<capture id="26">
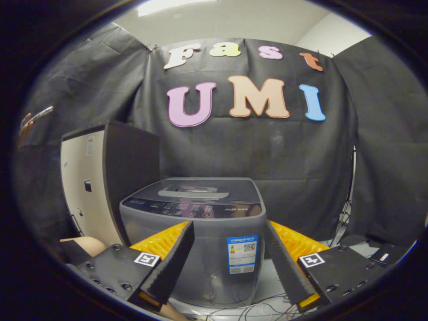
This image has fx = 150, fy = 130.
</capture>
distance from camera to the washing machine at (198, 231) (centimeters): 25
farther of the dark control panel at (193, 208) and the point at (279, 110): point at (279, 110)
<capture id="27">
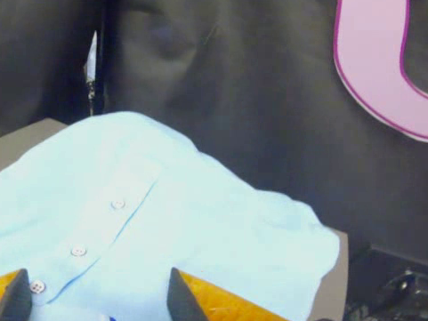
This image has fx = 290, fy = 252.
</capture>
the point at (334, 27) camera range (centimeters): 32
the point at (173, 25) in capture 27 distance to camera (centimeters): 38
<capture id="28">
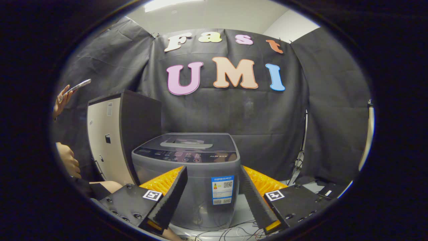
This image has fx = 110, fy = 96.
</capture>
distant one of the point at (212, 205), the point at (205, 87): point at (205, 87)
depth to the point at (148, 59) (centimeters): 68
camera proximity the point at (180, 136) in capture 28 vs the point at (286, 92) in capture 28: point at (180, 136) in capture 28
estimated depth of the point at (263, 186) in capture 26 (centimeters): 71
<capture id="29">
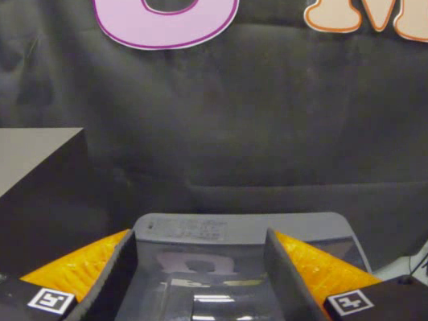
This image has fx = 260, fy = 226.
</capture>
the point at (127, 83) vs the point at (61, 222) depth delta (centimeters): 22
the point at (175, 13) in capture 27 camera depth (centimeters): 37
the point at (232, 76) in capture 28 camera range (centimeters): 70
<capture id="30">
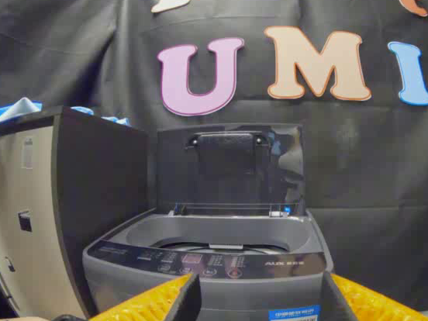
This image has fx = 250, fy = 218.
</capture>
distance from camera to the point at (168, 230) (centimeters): 52
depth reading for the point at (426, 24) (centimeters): 61
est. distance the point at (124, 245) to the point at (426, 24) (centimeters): 128
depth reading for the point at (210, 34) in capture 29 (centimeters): 38
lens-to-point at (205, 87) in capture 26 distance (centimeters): 73
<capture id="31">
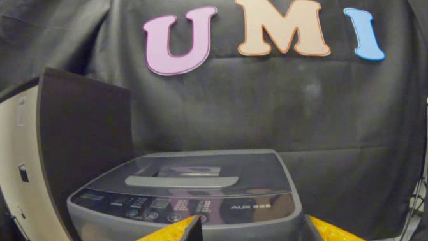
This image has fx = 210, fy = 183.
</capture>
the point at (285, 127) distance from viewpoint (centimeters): 65
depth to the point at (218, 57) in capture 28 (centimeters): 68
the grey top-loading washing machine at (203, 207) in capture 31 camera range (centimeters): 24
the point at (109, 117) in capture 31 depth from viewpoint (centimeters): 46
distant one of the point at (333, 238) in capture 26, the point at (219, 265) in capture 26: point at (333, 238) in capture 26
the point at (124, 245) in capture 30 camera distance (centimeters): 36
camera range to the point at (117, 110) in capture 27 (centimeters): 43
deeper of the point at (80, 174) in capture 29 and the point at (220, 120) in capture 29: point at (220, 120) in capture 29
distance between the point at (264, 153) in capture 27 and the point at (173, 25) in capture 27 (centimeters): 26
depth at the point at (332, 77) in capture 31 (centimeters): 63
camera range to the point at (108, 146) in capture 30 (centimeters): 46
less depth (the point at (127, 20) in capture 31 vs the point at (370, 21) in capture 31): point at (370, 21) in capture 31
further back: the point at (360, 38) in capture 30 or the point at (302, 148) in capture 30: point at (360, 38) in capture 30
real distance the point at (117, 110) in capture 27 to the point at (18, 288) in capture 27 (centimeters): 38
